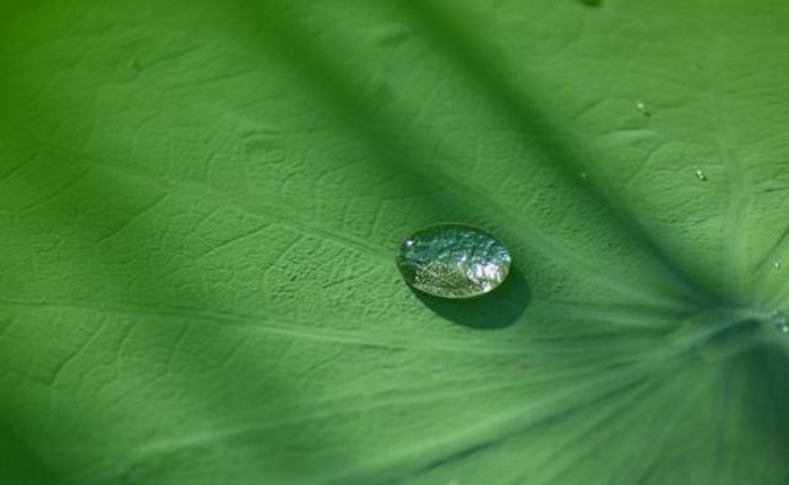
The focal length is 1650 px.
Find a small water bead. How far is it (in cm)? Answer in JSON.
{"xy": [453, 261], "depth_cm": 21.8}
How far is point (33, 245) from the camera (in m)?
0.220
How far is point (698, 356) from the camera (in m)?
0.208
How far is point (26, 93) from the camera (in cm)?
23.6
